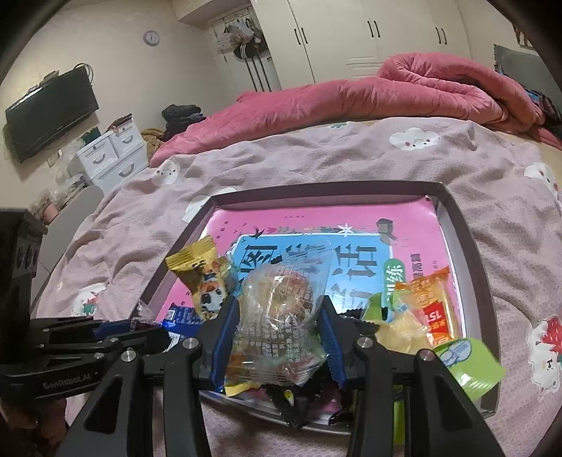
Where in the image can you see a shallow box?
[471,246]

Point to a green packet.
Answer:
[464, 362]

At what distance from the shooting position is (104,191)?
3.345 feet

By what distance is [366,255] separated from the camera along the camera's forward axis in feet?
0.609

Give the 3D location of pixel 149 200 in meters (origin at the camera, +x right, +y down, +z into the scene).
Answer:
(-0.297, -0.105, 0.423)

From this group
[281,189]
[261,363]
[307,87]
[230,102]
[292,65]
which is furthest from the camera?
[230,102]

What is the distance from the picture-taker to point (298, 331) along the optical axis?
9.9 cm

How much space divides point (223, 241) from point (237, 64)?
3415 millimetres

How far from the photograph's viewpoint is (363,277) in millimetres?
171

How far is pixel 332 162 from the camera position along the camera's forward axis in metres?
0.298

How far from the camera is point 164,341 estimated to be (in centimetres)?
14.0

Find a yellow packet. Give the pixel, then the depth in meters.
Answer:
(207,281), 0.140 meters

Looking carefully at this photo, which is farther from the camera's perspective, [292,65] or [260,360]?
[292,65]

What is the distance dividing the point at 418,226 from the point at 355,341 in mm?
164

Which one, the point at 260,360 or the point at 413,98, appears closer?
the point at 260,360

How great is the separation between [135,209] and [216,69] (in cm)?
321.4

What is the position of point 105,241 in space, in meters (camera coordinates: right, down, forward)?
(-0.368, -0.010, 0.349)

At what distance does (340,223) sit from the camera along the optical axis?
0.223 meters

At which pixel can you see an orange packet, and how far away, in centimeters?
(430, 306), 10.9 centimeters

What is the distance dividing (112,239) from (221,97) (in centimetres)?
309.3

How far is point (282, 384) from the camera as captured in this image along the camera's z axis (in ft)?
0.311

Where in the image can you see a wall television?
(49, 113)
